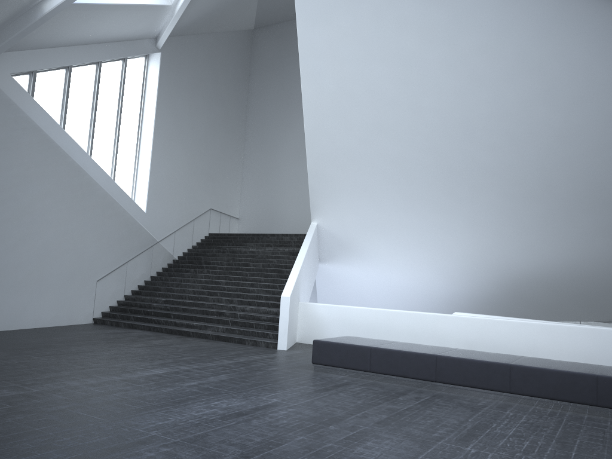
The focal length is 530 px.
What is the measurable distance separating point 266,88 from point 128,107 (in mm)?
10012

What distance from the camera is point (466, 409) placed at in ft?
23.9

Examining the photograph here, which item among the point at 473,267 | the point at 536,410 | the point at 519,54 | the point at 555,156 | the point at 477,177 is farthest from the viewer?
the point at 473,267

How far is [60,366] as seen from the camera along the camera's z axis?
8.54 meters

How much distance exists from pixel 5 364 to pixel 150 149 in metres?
11.5

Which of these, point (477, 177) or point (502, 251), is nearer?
point (477, 177)

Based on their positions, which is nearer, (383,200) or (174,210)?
(383,200)

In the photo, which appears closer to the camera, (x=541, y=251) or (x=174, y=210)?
(x=541, y=251)

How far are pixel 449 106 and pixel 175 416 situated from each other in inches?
364

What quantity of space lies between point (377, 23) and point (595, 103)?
476 cm

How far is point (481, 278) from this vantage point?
15708mm

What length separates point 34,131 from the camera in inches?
529

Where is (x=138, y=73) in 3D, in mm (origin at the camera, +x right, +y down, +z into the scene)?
(-5970, -5565, 18873)

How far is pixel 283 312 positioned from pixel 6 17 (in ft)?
27.5

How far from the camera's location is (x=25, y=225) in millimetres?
13290

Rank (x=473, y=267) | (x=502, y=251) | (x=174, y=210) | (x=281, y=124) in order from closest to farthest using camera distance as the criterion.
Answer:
(x=502, y=251), (x=473, y=267), (x=174, y=210), (x=281, y=124)

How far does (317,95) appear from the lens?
558 inches

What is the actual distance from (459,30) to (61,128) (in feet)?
34.4

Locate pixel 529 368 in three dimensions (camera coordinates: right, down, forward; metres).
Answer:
(3.32, 2.07, 7.89)

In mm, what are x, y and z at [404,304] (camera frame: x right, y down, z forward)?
(3543, 2687, 18986)

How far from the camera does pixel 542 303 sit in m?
15.0

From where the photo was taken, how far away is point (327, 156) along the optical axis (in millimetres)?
15683

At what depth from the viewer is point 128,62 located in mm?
18267
